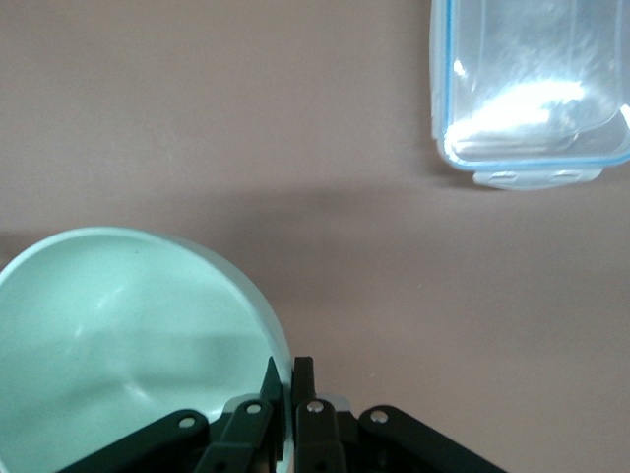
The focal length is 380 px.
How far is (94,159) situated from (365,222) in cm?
30.5

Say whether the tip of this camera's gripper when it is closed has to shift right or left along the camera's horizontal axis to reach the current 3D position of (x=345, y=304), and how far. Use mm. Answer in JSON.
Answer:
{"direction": "right", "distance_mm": 39}

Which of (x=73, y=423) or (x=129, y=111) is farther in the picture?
(x=129, y=111)

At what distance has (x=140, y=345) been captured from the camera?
19.2 cm

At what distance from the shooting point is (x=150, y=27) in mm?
376

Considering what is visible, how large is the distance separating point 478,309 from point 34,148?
1.669ft

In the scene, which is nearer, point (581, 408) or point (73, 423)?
point (73, 423)

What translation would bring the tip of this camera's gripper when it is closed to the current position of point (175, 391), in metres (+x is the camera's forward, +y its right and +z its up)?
(0.031, -0.062, -0.019)

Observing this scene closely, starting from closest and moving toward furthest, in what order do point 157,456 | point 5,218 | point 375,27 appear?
point 157,456, point 375,27, point 5,218

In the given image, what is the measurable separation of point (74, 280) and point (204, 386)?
3.15 inches

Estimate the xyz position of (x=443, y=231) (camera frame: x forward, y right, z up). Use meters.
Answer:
(0.355, 0.117, 0.006)

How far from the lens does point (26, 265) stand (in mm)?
150

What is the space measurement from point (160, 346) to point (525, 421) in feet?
1.167

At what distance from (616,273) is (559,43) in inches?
7.88

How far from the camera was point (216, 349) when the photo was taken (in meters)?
0.188

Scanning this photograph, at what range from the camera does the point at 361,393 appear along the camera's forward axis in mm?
400

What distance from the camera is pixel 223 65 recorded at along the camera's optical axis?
0.369m

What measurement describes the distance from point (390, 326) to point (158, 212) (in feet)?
0.895

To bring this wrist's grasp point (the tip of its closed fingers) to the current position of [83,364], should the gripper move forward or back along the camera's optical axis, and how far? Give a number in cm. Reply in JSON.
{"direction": "forward", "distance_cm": 2.0}

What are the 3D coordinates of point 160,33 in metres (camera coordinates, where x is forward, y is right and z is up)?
(0.376, -0.156, 0.203)

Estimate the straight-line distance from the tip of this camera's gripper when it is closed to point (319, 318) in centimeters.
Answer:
23.3

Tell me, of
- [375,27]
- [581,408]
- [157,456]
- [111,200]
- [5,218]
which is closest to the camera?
[157,456]

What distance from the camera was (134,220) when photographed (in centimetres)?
41.9

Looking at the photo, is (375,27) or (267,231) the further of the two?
(267,231)

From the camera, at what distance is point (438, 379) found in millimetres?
380

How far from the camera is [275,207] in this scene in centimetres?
38.4

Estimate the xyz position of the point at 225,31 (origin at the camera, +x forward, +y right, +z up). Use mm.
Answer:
(362, -88, 198)
